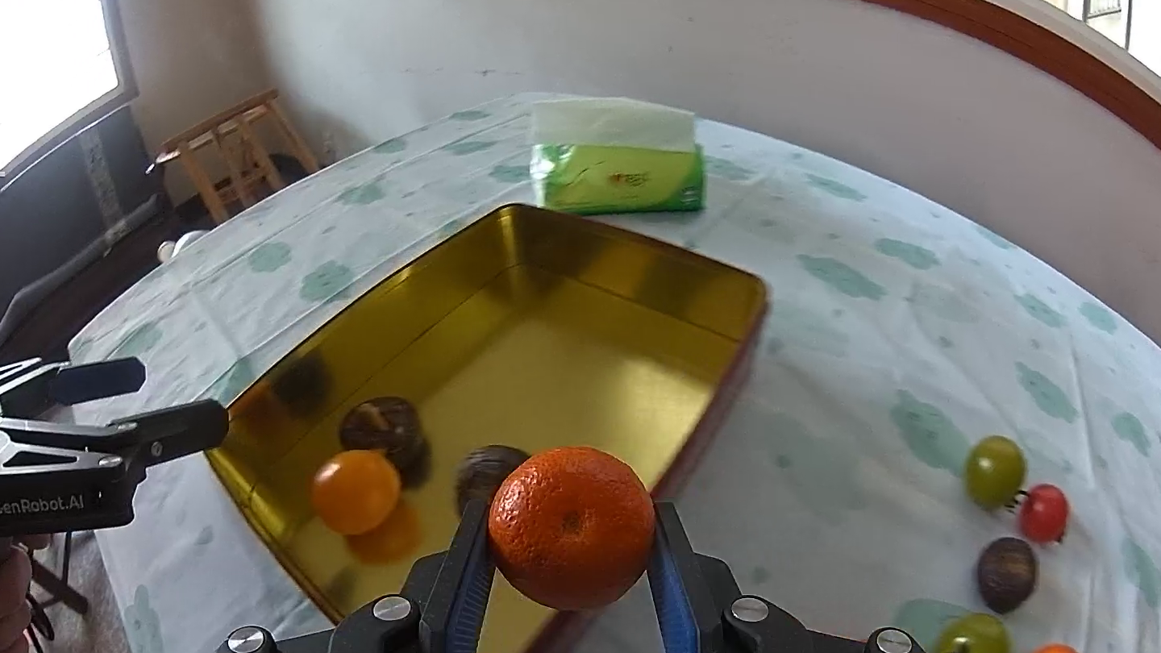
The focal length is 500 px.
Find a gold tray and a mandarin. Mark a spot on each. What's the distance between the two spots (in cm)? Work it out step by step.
Gold tray: pixel (647, 290), depth: about 28.8 cm
Mandarin: pixel (570, 526), depth: about 10.2 cm
Gap across the image: about 9.7 cm
Depth gap = 28.8 - 10.2 = 18.6 cm
Distance = sqrt(gap across the image^2 + depth gap^2) = sqrt(9.7^2 + 18.6^2) = 21.0 cm
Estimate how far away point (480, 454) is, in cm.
19.4
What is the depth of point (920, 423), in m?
0.23
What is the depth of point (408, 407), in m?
0.23
